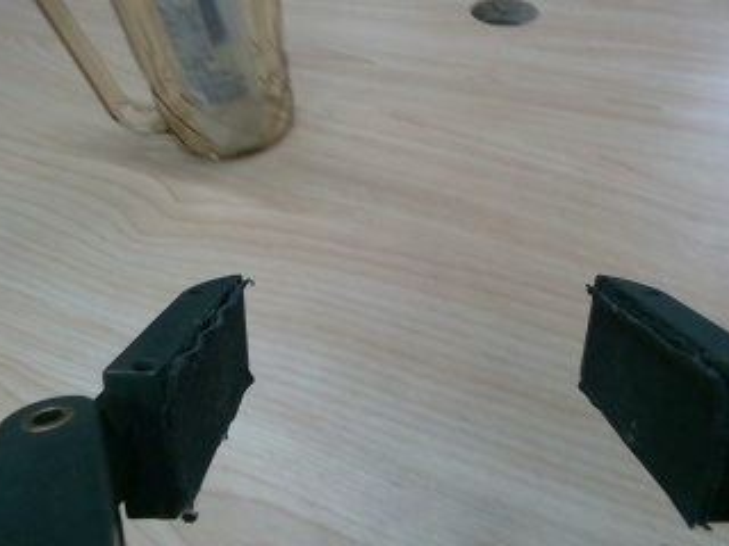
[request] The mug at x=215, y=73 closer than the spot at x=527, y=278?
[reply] no
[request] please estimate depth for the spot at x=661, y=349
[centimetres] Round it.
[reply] I'd say 7 centimetres.
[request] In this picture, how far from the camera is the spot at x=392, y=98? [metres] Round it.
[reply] Maybe 0.30 metres.
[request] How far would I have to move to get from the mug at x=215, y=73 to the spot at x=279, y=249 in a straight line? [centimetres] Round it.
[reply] Roughly 9 centimetres.
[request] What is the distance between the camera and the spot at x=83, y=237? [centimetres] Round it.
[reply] Depth: 23 centimetres.
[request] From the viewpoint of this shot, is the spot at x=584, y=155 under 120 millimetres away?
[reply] no
